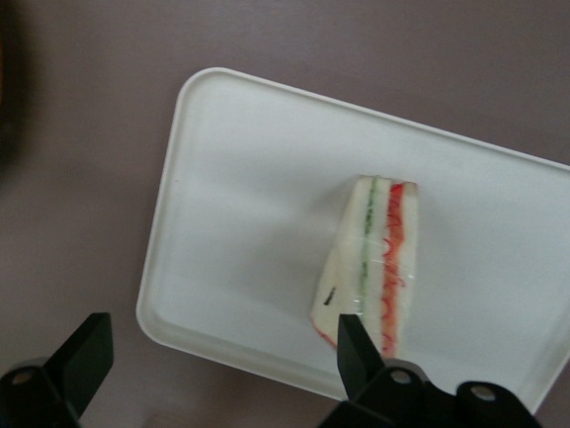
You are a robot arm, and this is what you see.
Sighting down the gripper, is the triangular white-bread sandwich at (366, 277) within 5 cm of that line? no
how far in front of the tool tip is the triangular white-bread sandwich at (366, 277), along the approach 8.0 cm
